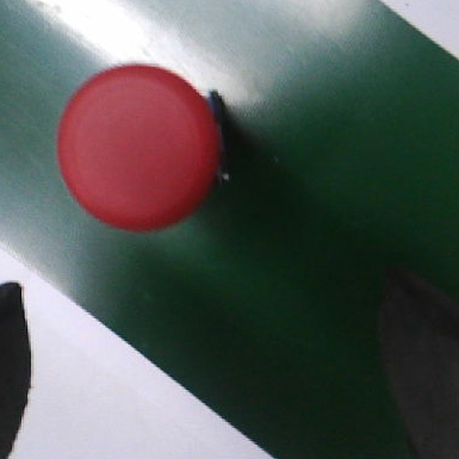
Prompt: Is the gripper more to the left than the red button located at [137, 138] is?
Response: no

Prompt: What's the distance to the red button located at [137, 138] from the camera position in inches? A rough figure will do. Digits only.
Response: 4

